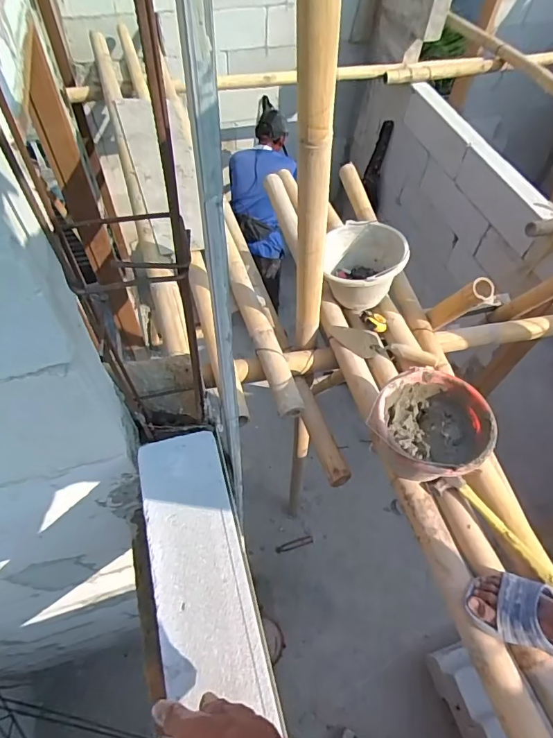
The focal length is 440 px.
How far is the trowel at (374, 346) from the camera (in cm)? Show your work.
Edge pixels: (328, 330), (436, 366)
Physical size ≈ 30.6 cm
Size in the image = sqrt((436 - 328)^2 + (366 - 330)^2) = 114 px
Distance = focal length * physical size / size in the image = 440 * 30.6 / 114 = 118.1 cm
